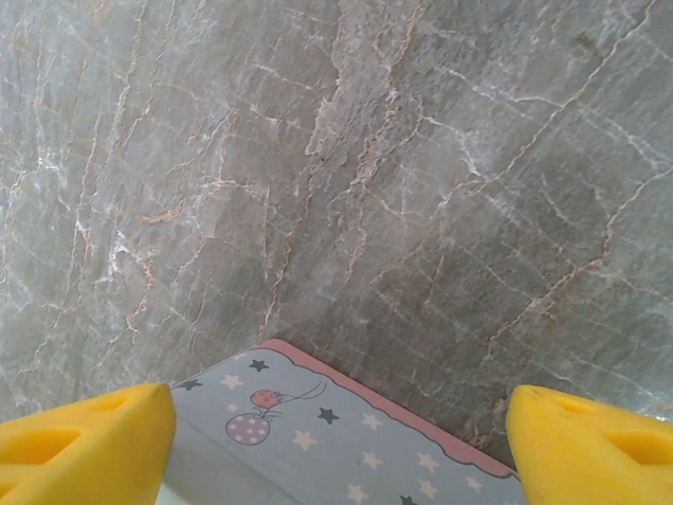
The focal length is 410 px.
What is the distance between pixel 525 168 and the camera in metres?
0.117

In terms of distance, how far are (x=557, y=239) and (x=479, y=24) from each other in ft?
0.216

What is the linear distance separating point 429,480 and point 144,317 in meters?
0.148

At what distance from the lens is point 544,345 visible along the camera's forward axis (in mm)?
121

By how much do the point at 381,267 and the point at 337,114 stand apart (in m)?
0.054

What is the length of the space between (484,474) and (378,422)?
0.033 metres

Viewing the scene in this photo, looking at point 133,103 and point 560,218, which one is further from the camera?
point 133,103

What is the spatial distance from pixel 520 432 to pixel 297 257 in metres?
0.093

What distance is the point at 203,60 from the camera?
16.4cm

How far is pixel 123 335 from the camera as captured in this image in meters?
0.207

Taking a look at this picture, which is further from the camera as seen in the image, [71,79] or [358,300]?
[71,79]

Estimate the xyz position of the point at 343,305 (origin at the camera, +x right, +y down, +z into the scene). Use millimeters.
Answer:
(2, 19, 149)

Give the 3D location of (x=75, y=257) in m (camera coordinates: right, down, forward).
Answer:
(-0.137, 0.003, 0.217)

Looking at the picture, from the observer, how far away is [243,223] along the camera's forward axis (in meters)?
0.165

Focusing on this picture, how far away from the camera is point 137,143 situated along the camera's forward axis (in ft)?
0.612

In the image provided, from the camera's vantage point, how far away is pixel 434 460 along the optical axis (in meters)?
0.121

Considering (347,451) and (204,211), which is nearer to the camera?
(347,451)

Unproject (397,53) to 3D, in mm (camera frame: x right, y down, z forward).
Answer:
(19, -63, 130)

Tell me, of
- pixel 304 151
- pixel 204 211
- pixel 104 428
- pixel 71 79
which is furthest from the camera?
pixel 71 79

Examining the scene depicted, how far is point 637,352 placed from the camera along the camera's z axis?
0.363 ft

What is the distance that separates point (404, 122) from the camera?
0.431 ft

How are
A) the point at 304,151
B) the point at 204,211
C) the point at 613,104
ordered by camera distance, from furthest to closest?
the point at 204,211 → the point at 304,151 → the point at 613,104

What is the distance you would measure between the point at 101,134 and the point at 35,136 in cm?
5.4
